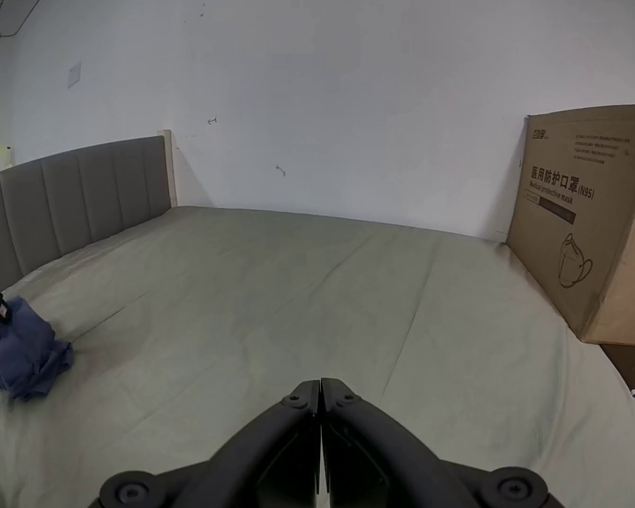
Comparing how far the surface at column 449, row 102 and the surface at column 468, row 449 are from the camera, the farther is the surface at column 449, row 102.
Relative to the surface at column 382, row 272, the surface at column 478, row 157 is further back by 20.2 centimeters.
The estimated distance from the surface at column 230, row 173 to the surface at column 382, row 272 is 83.7 centimeters.
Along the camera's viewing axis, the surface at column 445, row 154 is 85.2 centimeters out.
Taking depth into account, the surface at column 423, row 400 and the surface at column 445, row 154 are 84.2 centimeters apart.
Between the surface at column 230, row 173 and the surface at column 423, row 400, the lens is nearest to the surface at column 423, row 400.
